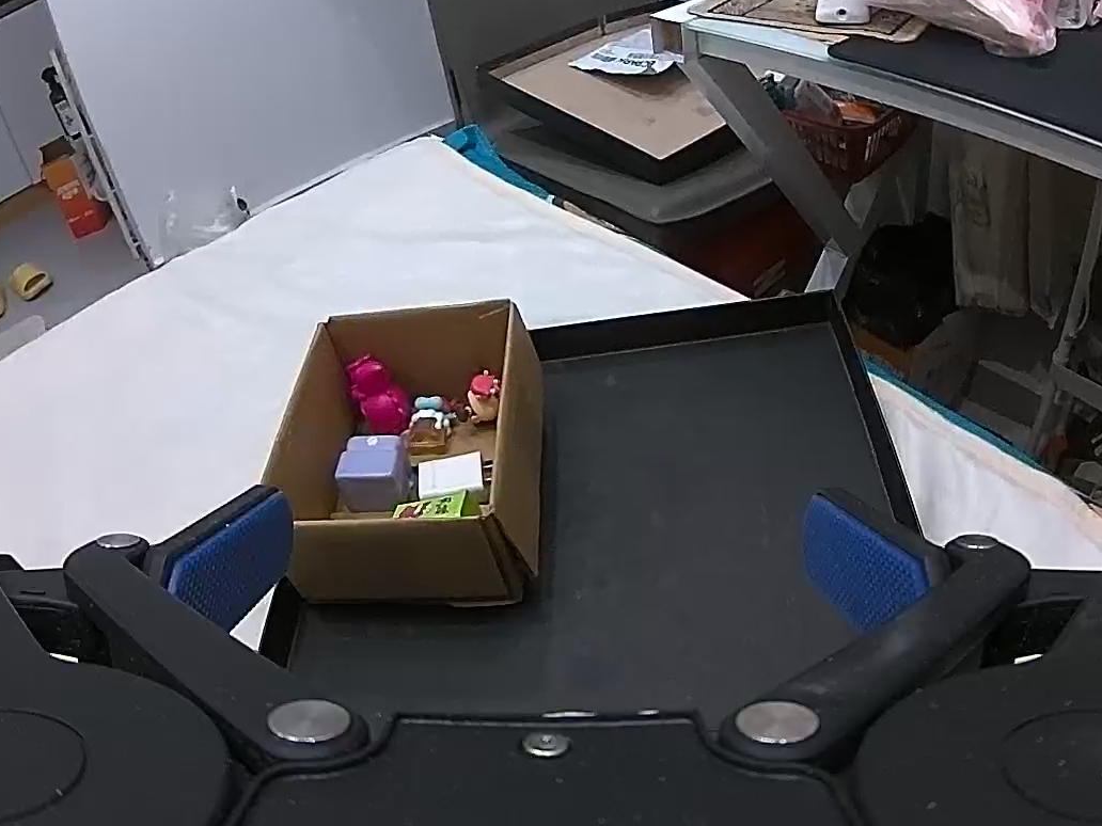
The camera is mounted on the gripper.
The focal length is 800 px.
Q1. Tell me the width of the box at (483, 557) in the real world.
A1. ~0.172 m

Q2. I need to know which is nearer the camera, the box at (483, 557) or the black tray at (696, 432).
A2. the box

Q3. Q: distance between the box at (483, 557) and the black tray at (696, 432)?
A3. ~0.193 m

